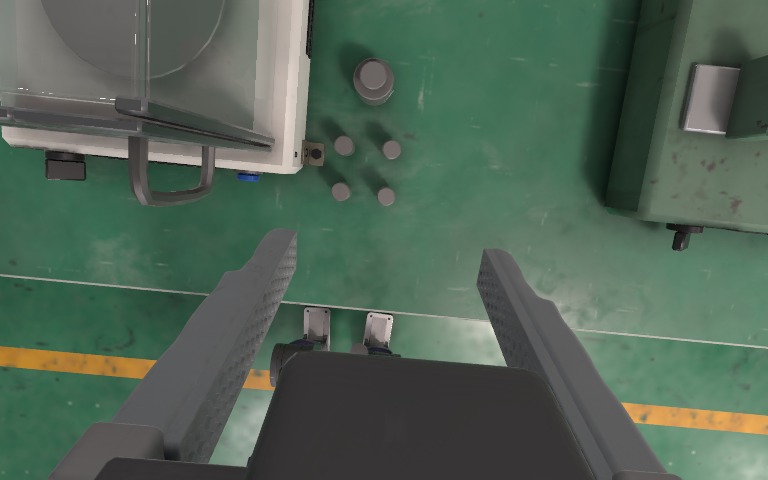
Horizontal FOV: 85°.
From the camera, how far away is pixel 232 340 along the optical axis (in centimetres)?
10.0

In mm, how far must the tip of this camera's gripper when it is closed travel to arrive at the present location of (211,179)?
229

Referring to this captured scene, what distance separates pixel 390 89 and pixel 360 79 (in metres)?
0.04

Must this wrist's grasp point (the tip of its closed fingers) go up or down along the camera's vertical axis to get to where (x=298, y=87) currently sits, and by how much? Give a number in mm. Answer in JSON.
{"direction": "up", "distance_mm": 154}

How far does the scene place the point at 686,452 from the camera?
146.7cm

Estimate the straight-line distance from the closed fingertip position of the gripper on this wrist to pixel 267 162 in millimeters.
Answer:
275

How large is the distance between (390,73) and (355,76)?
0.04m

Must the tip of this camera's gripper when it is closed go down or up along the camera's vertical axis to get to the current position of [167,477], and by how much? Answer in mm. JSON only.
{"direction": "down", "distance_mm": 24}

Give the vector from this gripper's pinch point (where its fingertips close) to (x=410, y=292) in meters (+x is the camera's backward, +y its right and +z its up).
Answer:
(-0.347, 0.030, -0.057)

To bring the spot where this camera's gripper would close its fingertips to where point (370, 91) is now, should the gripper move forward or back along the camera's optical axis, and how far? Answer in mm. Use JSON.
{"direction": "forward", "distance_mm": 268}

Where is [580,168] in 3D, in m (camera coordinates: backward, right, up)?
(-0.492, 0.229, 0.083)

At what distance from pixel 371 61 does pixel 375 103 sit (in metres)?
0.05

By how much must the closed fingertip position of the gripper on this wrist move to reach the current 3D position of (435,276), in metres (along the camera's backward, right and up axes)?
(-0.344, 0.061, -0.037)

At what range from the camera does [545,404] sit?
45 millimetres

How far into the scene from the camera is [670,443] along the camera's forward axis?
1.46m

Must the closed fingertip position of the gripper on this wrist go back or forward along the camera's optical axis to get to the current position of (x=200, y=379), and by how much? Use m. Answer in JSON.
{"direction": "back", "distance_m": 0.081}

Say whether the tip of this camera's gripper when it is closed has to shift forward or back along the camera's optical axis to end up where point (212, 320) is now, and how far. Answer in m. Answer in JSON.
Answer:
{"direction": "back", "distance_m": 0.064}

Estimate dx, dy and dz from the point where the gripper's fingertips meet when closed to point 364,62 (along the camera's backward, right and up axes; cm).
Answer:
(-26.3, -2.2, 18.9)

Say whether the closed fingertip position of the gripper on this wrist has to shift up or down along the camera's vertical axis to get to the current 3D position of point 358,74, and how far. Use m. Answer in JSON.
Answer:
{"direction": "up", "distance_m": 0.177}

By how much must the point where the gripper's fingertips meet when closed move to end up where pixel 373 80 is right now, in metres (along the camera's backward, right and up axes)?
(-0.249, -0.012, 0.165)
